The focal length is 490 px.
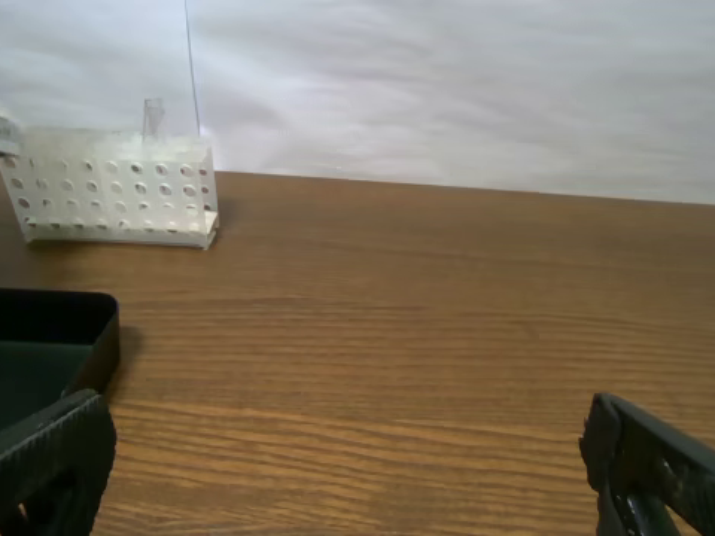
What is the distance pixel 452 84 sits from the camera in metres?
0.566

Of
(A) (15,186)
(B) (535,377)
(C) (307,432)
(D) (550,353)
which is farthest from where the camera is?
(A) (15,186)

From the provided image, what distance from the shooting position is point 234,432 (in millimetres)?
297

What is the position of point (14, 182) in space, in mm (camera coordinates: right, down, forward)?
(-317, -79, 441)

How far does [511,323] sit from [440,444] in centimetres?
14.5

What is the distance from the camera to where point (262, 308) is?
39.9 cm

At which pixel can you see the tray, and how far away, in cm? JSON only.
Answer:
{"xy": [6, 322], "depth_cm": 34.3}

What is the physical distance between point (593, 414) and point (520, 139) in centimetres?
55.8

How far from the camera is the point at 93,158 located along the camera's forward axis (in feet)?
1.401

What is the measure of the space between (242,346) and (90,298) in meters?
0.110

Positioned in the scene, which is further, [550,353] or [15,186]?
[15,186]

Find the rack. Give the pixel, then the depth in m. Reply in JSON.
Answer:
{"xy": [110, 188], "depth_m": 0.441}

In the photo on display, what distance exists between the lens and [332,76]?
1.855 feet

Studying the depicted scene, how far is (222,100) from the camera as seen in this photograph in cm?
58.4

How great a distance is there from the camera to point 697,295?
0.459 meters

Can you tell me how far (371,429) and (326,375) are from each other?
5.3 cm

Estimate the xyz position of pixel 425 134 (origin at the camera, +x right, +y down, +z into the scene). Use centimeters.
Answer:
(8.3, -16.3, 60.0)

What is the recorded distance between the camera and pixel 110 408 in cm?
30.5

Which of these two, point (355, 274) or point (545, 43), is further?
point (545, 43)
